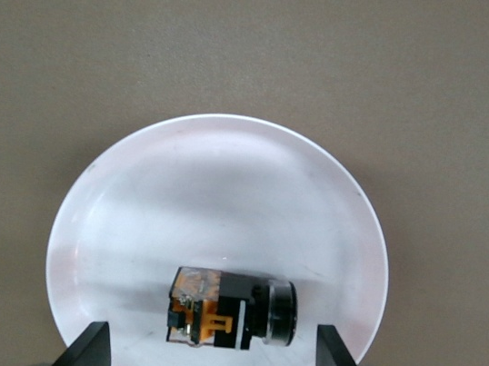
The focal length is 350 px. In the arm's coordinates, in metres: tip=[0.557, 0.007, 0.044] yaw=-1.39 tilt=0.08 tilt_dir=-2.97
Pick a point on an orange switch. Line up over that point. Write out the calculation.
Orange switch: at (228, 313)
Spot straight below the gripper: (217, 319)
Error right in the image: about 0.006 m
Error up in the image: about 0.003 m
Image right, in the arm's axes = (cos(yaw), sin(yaw)) = (cos(-1.39), sin(-1.39)) = (0.180, -0.984)
Image up, in the arm's axes = (-sin(yaw), cos(yaw)) = (0.984, 0.180)
Move = error right * image right + error up * image up = 0.006 * (0.180, -0.984) + 0.003 * (0.984, 0.180) = (0.004, -0.005) m
New position = tip + move = (0.557, 0.007) + (0.004, -0.005) = (0.561, 0.002) m
Length of the move = sqrt(0.004^2 + (-0.005)^2) = 0.006 m
Lined up before the move (within 0.02 m)? 0.006 < 0.02, so yes
